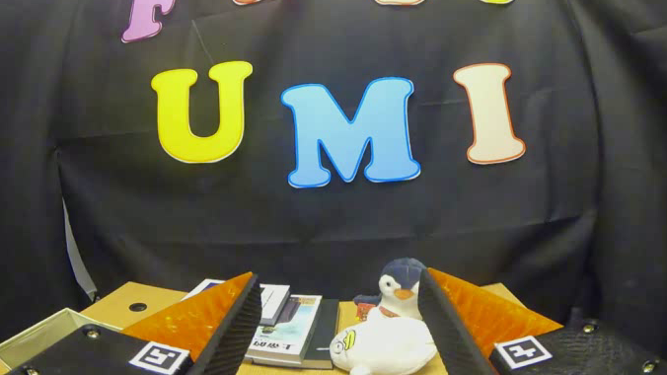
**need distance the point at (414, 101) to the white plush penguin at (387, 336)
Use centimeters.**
My estimate is 65.1 cm.

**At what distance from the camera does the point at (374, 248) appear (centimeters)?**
Somewhere near 87.9 cm.

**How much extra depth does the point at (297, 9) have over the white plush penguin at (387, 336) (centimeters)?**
Close to 29.4 cm.

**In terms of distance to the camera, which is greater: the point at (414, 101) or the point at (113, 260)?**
Looks like the point at (113, 260).

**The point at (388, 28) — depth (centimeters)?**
Estimated at 79.1 cm.

